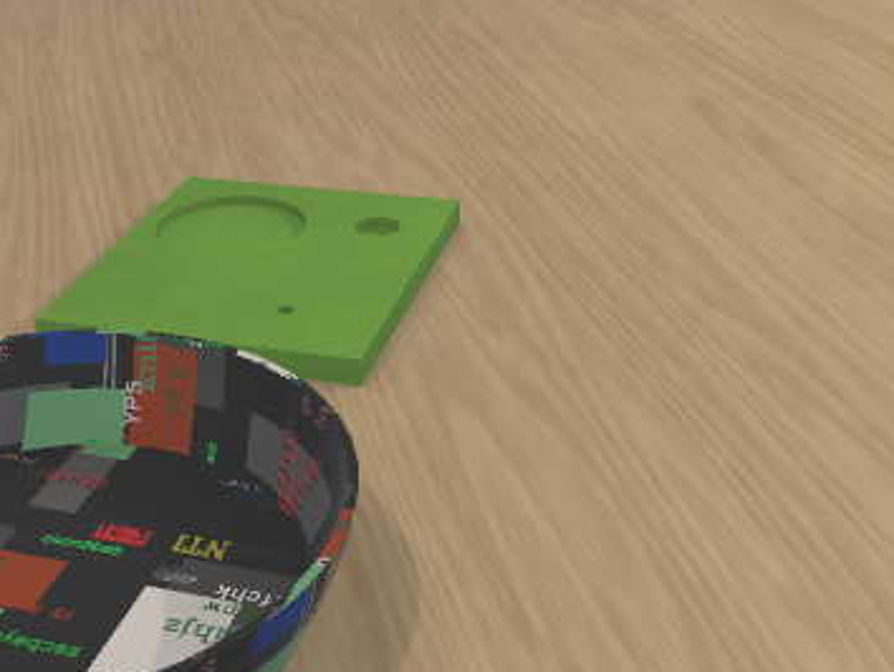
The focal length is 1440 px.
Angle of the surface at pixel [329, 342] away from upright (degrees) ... 88
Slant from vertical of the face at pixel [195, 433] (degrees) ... 25
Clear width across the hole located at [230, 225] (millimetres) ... 49
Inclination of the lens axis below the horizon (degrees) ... 28
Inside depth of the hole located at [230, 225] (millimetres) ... 3
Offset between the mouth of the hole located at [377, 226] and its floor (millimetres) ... 4
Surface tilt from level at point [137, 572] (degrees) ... 0
